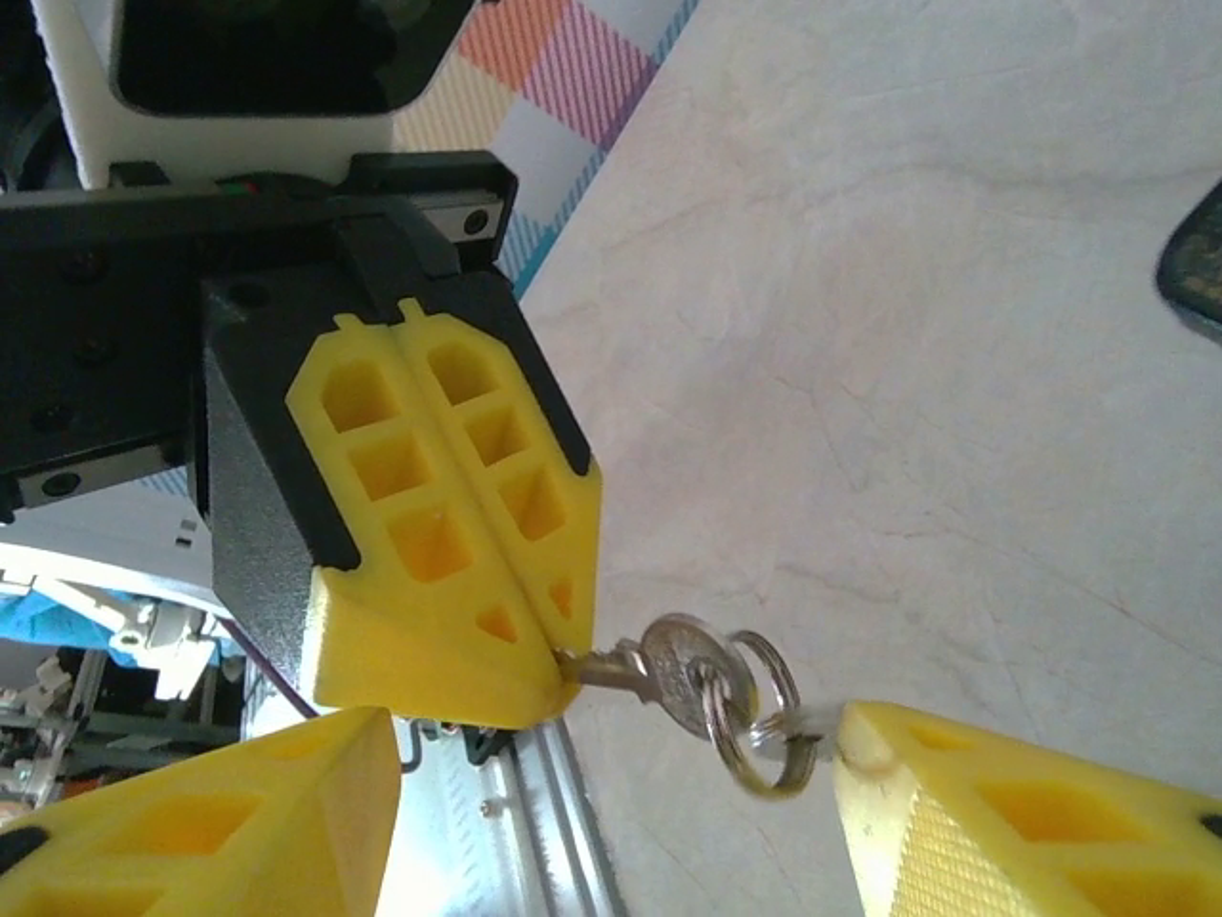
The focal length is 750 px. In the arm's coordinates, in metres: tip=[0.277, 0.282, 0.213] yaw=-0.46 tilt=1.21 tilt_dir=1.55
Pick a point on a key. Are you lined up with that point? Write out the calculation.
Key: pixel (655, 667)
Where the gripper would land if lowered straight down: (1173, 838)
Offset right in the image ≈ 0.001 m
Offset up in the image ≈ 0.011 m
Image right, in the arm's axes = (cos(yaw), sin(yaw)) = (cos(-0.46), sin(-0.46)) = (0.896, -0.444)
Image up, in the arm's axes = (-sin(yaw), cos(yaw)) = (0.444, 0.896)
Move = offset right × image right + offset up × image up = 0.001 × (0.896, -0.444) + 0.011 × (0.444, 0.896) = (0.006, 0.009) m
Target = tip + move = (0.277, 0.282) + (0.006, 0.009) = (0.283, 0.291) m
Length of the move = √(0.006² + 0.009²) = 0.011 m
Lined up (within 0.02 m)? 0.011 < 0.02, so yes
